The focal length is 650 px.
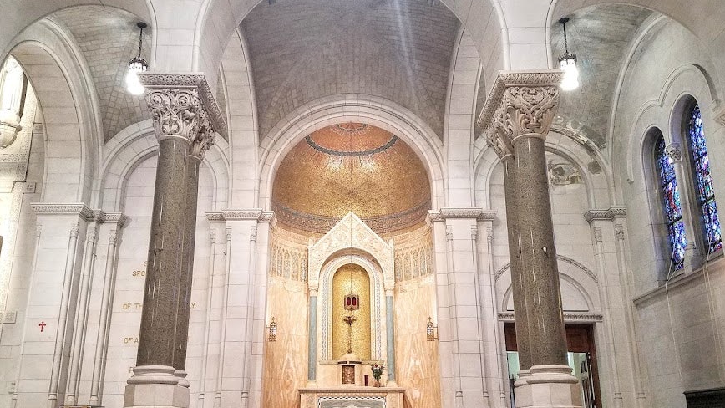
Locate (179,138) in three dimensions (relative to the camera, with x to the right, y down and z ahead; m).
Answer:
(-2.53, -0.90, 8.99)

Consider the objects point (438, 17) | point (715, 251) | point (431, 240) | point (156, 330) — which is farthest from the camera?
point (431, 240)

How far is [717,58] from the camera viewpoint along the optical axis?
10.1m

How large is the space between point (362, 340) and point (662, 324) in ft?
26.4

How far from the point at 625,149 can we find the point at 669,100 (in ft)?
6.73

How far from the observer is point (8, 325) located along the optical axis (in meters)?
14.0

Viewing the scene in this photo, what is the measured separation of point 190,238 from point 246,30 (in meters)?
6.84

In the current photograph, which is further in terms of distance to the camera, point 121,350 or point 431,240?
point 431,240

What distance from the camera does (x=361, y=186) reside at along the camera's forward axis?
1946cm

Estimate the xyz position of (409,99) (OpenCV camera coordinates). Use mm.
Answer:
(1146, -2546, 15846)

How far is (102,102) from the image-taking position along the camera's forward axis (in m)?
15.1

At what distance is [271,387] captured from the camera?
15750 millimetres

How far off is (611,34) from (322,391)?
1057cm

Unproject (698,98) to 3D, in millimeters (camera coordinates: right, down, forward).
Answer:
(6182, -1943, 12019)

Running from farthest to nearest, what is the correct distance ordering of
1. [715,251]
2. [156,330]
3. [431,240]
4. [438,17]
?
1. [431,240]
2. [438,17]
3. [715,251]
4. [156,330]

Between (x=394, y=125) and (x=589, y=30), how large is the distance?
4.93 metres

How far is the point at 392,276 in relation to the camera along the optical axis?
17978 millimetres

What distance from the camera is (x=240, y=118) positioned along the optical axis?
15312 millimetres

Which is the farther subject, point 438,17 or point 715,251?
point 438,17

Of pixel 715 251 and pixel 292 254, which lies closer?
pixel 715 251

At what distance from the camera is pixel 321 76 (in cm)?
1557

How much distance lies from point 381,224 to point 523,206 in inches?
414

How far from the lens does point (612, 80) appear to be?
14912 mm
